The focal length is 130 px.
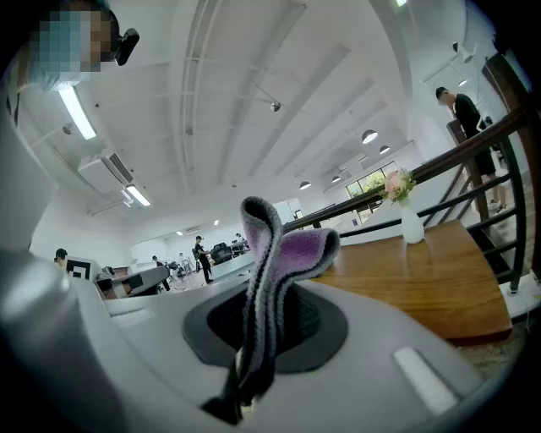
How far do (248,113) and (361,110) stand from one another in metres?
3.684

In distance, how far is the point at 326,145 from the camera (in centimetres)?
470.5

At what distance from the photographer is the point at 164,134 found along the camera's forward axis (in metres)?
2.218

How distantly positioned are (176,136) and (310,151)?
484.2cm

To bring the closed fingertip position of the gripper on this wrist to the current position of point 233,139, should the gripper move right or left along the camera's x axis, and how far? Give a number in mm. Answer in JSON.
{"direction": "left", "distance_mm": 1063}

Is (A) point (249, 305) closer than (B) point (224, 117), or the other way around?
(A) point (249, 305)

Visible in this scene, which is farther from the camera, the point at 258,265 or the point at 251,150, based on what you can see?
the point at 251,150

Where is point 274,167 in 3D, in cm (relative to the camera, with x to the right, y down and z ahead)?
(24.1, -220.8, 587.1)

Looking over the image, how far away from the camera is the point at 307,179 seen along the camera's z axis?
669.9 centimetres

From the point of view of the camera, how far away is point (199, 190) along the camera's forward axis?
17.523 ft

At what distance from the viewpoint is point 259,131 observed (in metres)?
3.541

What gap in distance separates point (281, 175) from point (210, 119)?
14.726 feet

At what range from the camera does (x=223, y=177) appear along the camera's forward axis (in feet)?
16.864

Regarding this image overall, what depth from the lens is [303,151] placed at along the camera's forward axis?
16.176 ft

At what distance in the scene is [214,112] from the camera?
239.2cm

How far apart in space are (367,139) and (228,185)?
5639 millimetres

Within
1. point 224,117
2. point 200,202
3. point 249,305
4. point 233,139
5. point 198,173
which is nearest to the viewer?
point 249,305

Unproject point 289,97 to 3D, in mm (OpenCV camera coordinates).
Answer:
(528, -3039, 2639)

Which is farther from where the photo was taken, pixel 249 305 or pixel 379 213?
pixel 379 213

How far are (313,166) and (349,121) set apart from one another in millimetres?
2652

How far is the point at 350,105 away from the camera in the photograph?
2860 millimetres

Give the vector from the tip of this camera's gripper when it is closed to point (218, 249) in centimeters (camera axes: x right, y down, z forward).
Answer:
(-145.3, 94.4, 338.9)

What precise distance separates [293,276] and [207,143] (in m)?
4.140

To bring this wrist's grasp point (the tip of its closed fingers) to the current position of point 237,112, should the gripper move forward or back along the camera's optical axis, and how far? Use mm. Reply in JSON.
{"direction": "forward", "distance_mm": 2544}

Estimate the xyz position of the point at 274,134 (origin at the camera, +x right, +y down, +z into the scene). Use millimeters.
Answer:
(170, -2683, 3874)

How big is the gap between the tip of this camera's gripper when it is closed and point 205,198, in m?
6.085

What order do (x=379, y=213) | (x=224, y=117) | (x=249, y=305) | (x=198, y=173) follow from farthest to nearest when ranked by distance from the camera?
(x=198, y=173) > (x=224, y=117) > (x=379, y=213) > (x=249, y=305)
